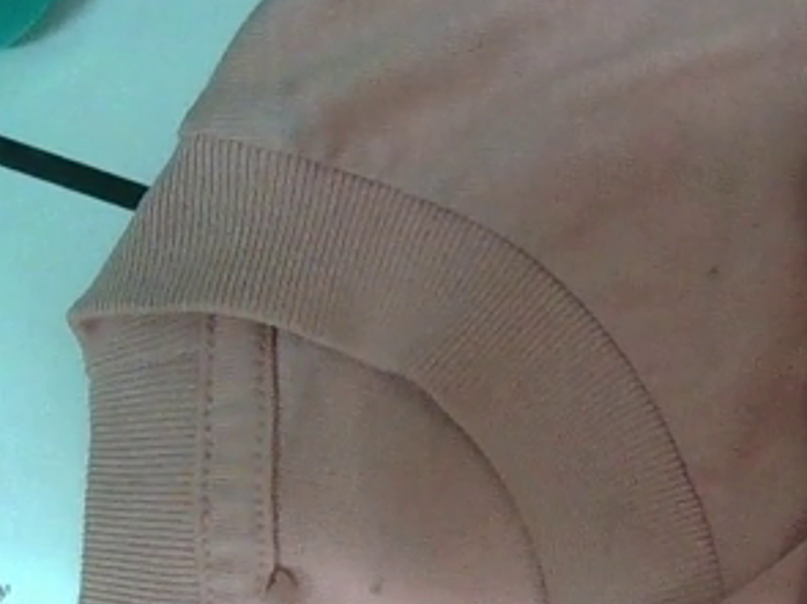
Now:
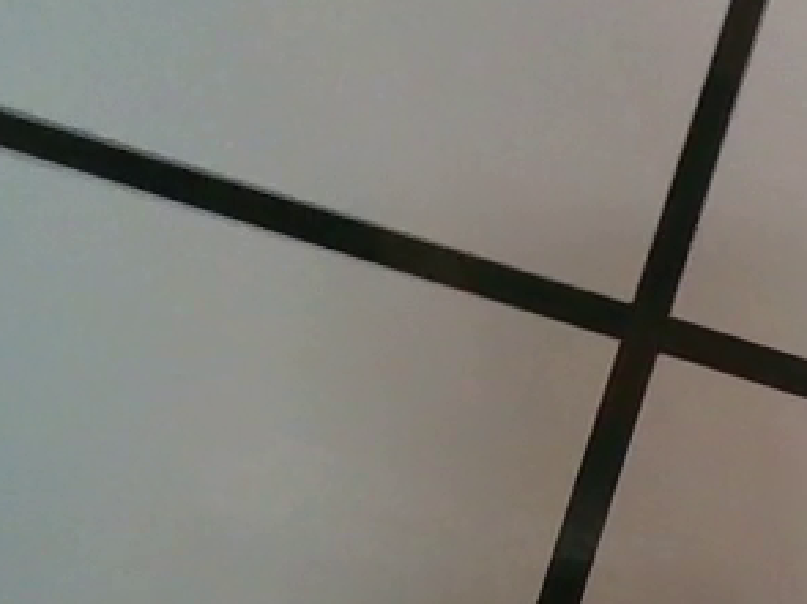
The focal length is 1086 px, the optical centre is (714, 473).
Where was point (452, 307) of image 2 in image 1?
out of view
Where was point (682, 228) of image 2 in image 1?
out of view
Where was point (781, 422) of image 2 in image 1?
out of view
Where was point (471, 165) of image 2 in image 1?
out of view
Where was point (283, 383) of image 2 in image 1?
out of view
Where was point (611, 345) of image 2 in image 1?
out of view
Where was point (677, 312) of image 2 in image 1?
out of view
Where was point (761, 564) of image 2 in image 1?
out of view
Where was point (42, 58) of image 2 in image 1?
out of view
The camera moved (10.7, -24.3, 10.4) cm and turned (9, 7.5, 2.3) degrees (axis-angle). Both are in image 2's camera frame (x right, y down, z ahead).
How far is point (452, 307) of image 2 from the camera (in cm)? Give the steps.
In image 1: out of view, so can't triangulate
Depth by eye ≈ 10.6 cm
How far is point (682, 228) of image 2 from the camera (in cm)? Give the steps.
In image 1: out of view, so can't triangulate
Depth by eye ≈ 11.0 cm
